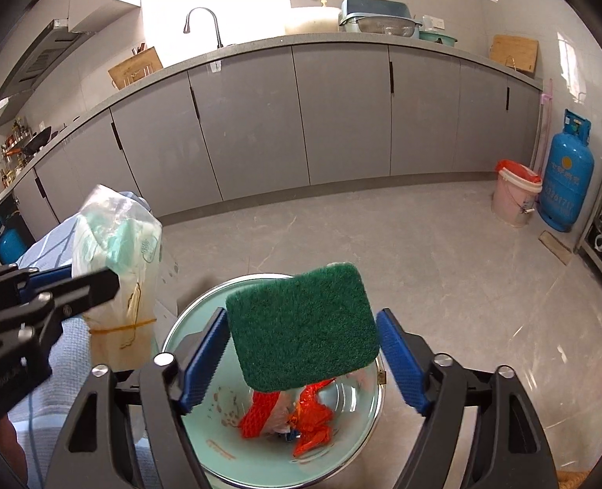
<question>Please report how much more distance separates the camera from the surface at [271, 159] than from the surface at [361, 431]. Answer in mm. Leave out the unit.</question>
<answer>865</answer>
<question>Estimate the true distance between the surface at [271, 159] and the surface at [490, 167]. Answer in mm. Leave out the unit.</question>
<answer>1303</answer>
<question>Please verify whether the lens is less than 100 mm from the surface at [244, 390].</question>
<answer>no</answer>
<question>Find how much deeper the surface at [490, 167] is than the surface at [295, 265] in this image. Answer in mm. Leave out the unit.</question>
<answer>235</answer>
<question>If you stretched a string from the surface at [295, 265] straight to the surface at [400, 188], how long would it be (mm)? Leave out the unit.</question>
<answer>713</answer>
